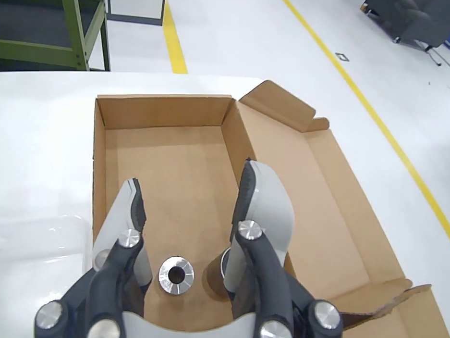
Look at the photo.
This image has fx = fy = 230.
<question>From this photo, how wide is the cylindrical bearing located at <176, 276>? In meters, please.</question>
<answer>0.038</answer>
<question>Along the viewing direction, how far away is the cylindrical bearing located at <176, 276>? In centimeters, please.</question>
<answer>25.3</answer>
